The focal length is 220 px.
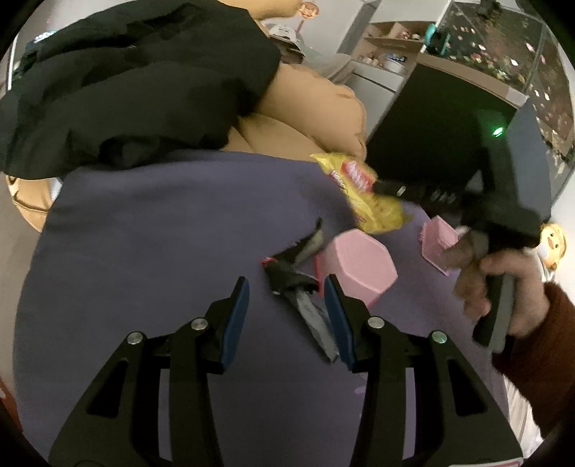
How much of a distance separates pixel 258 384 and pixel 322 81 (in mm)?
525

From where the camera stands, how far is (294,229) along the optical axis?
20.7 cm

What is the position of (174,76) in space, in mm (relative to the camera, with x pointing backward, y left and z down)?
(-187, 128, -178)

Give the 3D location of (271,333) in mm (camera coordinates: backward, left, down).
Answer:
(-135, 9, 69)

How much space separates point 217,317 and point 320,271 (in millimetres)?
105

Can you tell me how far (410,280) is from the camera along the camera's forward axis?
0.216m

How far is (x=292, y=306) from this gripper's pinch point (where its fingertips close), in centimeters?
3.2

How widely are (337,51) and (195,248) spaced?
166.29 inches

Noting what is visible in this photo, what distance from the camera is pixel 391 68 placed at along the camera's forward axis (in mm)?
1698

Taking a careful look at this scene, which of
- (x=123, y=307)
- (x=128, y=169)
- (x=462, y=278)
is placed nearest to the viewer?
(x=123, y=307)

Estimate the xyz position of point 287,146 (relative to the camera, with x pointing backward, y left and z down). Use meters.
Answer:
(-0.390, -0.005, -0.156)

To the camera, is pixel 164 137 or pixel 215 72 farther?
pixel 215 72

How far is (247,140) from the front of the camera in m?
0.385

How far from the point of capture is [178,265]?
5.62 inches

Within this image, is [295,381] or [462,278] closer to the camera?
[295,381]

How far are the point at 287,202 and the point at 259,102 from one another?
34.9cm

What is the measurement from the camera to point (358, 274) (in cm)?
15.1

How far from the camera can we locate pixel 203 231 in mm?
171

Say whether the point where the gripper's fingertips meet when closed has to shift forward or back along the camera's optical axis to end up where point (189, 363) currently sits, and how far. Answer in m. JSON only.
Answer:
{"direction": "back", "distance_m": 0.077}

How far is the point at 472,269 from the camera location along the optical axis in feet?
0.446

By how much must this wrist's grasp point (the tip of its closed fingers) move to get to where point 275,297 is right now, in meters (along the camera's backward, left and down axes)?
(-0.023, 0.007, 0.014)

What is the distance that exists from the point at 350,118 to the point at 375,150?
40.3cm

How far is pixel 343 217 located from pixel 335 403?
19.1 centimetres

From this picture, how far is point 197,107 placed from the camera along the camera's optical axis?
0.667 ft

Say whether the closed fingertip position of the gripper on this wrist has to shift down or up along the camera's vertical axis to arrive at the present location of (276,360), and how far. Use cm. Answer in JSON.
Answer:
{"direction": "down", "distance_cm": 4.8}

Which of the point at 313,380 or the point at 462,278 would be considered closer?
the point at 313,380

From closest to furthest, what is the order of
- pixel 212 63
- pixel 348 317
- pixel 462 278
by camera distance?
pixel 348 317 < pixel 462 278 < pixel 212 63
